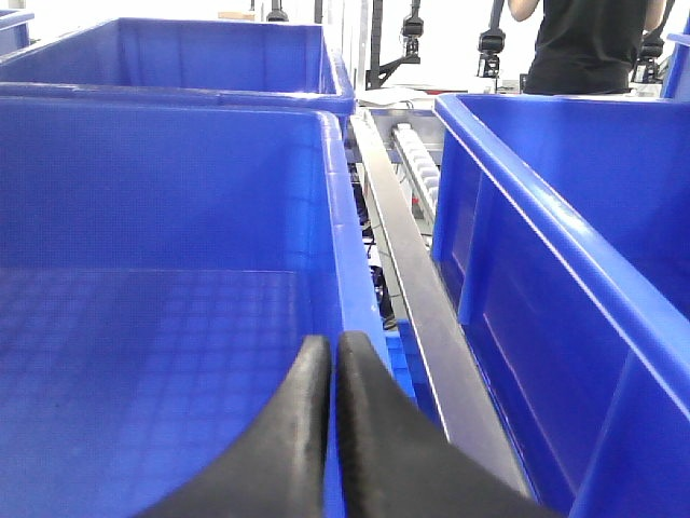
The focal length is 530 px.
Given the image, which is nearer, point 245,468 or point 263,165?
point 245,468

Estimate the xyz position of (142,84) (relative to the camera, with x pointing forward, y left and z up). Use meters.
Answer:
(0.851, 0.301, 0.238)

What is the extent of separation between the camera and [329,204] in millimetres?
287

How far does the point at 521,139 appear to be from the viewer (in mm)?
500

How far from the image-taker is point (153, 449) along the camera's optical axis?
0.323 m

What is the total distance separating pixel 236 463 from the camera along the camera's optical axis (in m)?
0.070

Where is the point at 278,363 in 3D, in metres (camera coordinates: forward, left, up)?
(0.392, 0.039, -0.095)

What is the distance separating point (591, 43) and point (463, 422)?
1.757 meters

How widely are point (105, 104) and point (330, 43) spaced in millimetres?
385

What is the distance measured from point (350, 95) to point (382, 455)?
1.378ft

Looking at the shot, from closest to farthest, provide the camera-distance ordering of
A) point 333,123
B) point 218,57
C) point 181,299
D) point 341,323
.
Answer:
point 341,323 → point 333,123 → point 181,299 → point 218,57

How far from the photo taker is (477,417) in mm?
341

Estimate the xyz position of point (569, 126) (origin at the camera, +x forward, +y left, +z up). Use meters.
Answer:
(0.497, -0.222, 0.100)

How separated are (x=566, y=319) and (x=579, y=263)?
6.0 centimetres

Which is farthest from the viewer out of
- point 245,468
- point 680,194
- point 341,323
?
point 680,194

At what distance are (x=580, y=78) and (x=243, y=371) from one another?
1.782 metres

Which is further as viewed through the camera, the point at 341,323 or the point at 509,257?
the point at 509,257

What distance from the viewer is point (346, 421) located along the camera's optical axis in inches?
3.87

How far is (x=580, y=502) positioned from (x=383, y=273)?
29.0 cm

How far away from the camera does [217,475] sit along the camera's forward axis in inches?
2.63

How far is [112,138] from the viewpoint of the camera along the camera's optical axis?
17.06 inches

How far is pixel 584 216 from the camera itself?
54.3 cm

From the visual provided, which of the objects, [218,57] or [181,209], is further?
[218,57]
